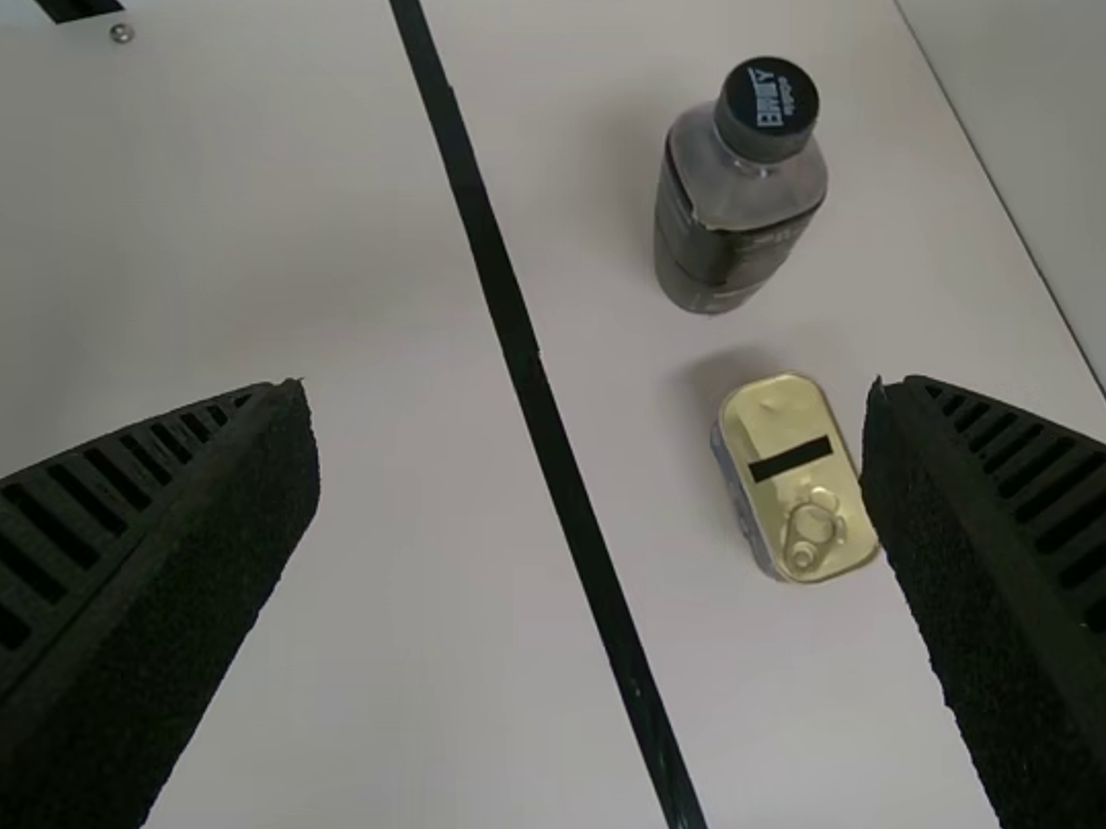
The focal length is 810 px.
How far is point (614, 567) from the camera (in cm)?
41.5
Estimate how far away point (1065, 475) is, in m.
0.086
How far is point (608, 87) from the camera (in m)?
0.505
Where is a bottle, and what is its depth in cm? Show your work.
Position in the image: (729, 220)
Edges: (659, 174), (823, 197)
Size in pixels = √((823 - 659)² + (197 - 174)²) = 166 px
True size ≈ 7.5 cm
Depth = focal length · true size / size in pixels = 810 · 7.5 / 166 = 36.6 cm
